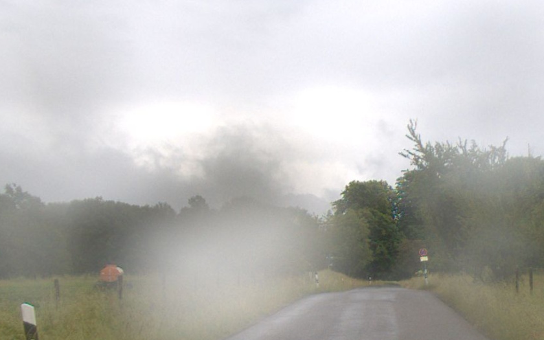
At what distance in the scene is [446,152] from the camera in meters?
54.5

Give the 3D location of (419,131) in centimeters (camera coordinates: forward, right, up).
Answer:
(5620, 797, 198)

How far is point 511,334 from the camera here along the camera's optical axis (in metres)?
20.0

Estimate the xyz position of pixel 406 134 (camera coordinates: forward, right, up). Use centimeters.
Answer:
(5641, 725, 186)

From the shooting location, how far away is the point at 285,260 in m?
58.9

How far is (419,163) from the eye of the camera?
5561cm

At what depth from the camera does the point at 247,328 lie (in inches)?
914

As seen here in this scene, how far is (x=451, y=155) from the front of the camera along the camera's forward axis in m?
57.0

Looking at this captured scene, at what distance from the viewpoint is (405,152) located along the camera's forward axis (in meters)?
58.6

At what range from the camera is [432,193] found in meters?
54.4

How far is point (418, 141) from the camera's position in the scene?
55.6 meters
